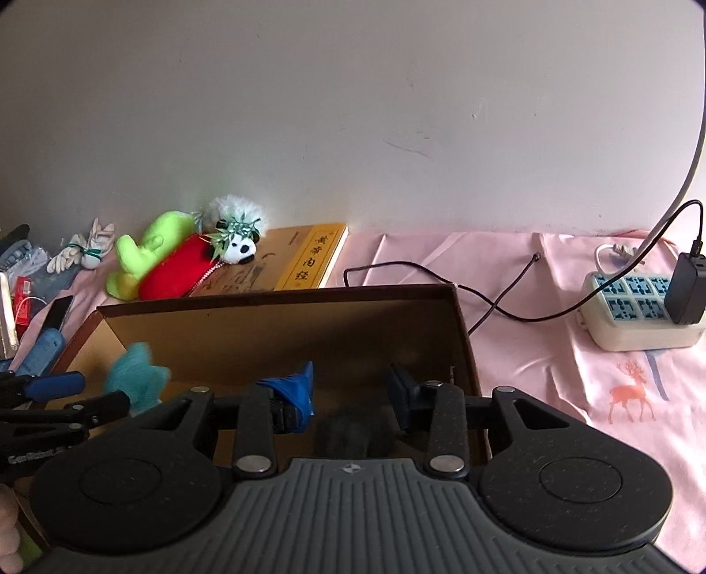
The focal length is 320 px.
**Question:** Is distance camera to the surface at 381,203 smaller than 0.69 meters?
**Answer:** yes

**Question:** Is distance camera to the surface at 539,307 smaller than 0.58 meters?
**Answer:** yes

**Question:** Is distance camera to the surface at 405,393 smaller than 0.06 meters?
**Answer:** no

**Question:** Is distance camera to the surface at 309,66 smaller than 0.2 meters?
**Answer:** no

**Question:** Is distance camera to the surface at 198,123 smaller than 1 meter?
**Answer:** yes

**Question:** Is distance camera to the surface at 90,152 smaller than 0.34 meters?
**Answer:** no

